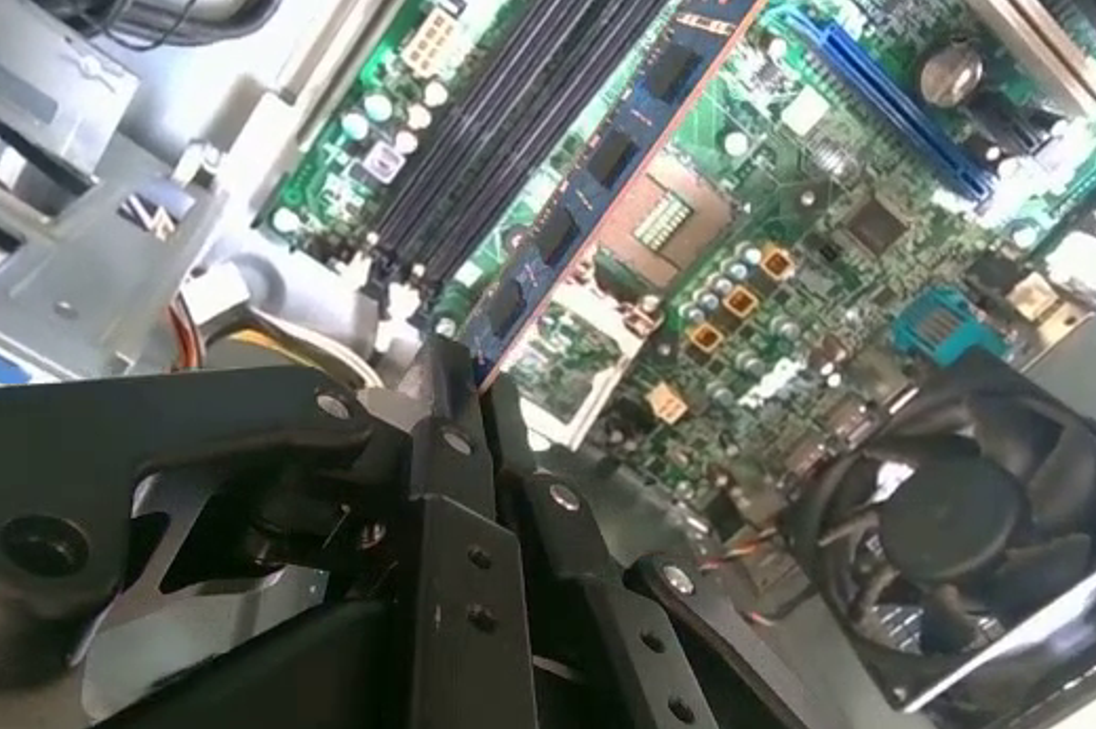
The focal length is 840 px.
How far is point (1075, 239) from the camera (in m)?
0.31
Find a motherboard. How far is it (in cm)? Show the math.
Pixel: (833, 205)
Endpoints: (260, 225), (1080, 225)
Apparent span = 1080 - 260 = 820 px
Actual span ≈ 30.5 cm
Distance = focal length * actual span / apparent span = 840 * 30.5 / 820 = 31.2 cm
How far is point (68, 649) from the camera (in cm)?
6.8
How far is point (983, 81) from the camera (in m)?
0.28
